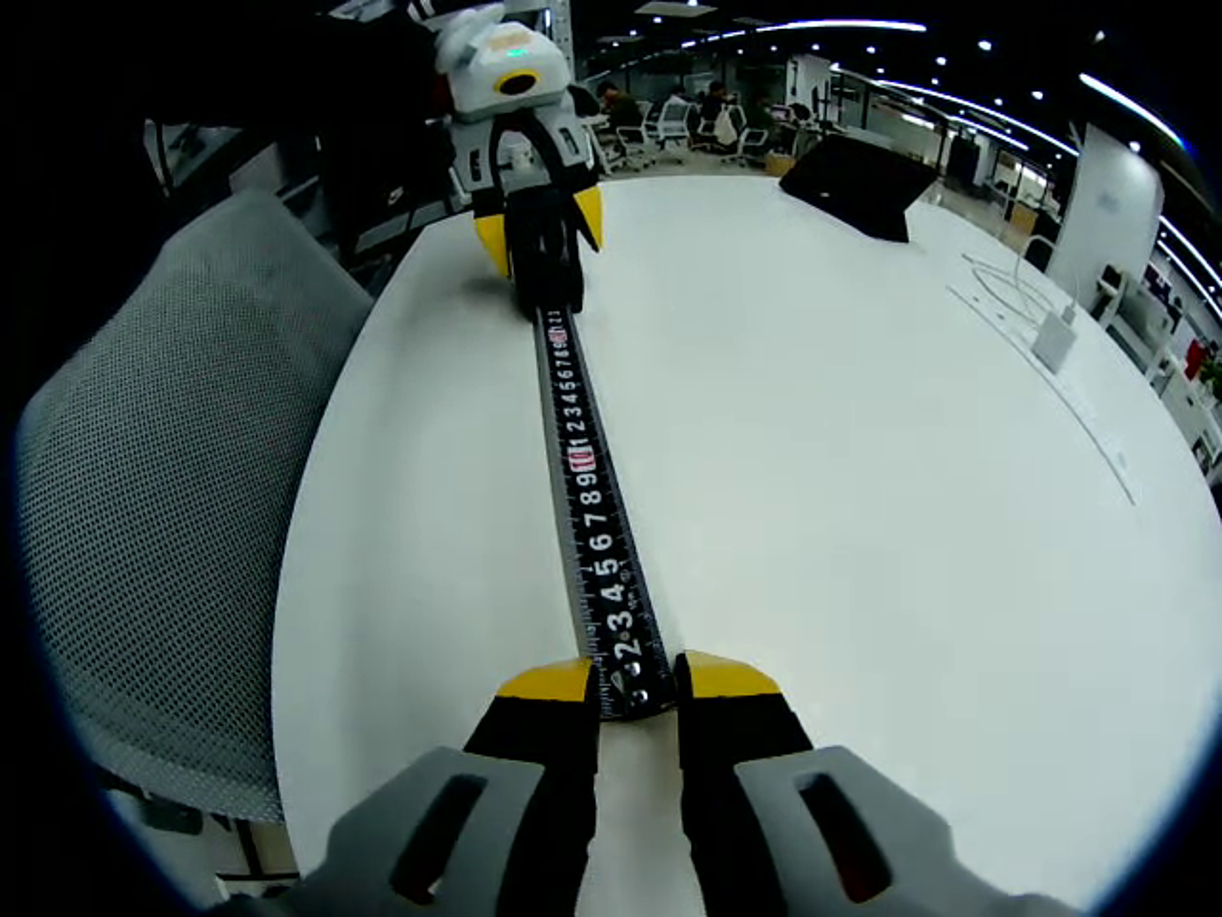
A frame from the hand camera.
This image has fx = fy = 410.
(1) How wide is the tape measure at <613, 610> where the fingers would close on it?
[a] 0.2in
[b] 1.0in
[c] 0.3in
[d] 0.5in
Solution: b
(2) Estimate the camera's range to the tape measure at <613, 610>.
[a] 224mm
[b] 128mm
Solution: b
